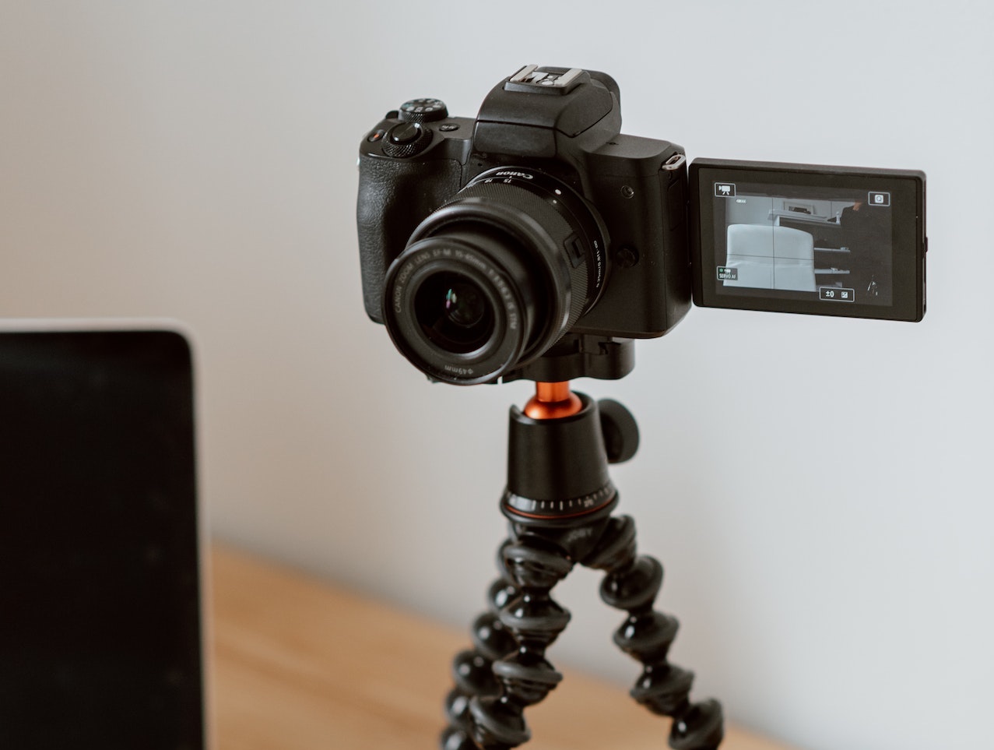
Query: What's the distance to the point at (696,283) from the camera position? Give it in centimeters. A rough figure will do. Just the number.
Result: 64
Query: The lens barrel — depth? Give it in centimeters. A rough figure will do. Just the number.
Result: 59
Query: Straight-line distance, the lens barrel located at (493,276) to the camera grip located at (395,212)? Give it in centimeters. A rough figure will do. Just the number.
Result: 8
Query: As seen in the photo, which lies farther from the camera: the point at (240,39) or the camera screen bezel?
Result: point at (240,39)
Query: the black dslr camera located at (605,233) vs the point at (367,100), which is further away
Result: point at (367,100)
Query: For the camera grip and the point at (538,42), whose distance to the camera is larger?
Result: point at (538,42)
